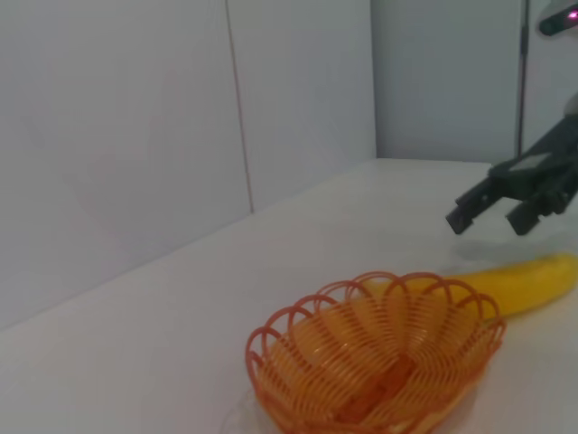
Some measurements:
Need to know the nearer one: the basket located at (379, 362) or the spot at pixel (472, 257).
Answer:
basket located at (379, 362)
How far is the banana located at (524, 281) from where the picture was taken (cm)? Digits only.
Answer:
41.9
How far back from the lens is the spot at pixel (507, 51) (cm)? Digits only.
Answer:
81.5
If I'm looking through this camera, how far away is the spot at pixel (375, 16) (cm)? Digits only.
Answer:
91.8
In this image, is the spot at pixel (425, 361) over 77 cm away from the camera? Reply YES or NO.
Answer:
NO
